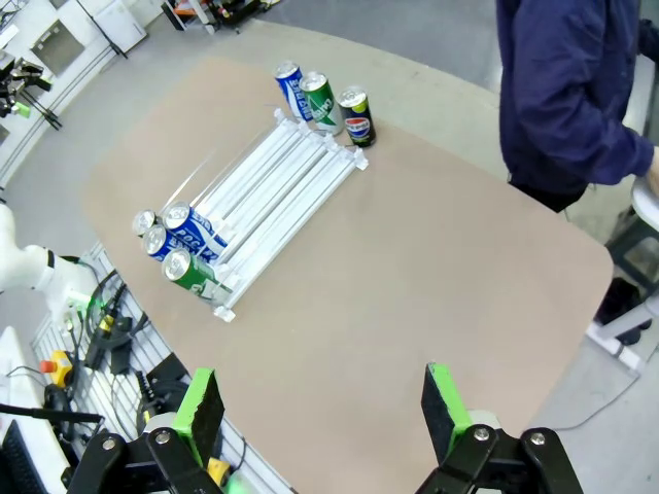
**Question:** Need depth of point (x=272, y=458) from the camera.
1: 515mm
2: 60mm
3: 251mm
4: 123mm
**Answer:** 1

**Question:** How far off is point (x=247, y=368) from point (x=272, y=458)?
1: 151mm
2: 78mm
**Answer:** 1

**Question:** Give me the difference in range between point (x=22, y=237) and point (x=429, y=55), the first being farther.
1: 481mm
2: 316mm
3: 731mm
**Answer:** 1

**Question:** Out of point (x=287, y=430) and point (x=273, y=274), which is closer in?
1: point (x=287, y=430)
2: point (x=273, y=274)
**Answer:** 1

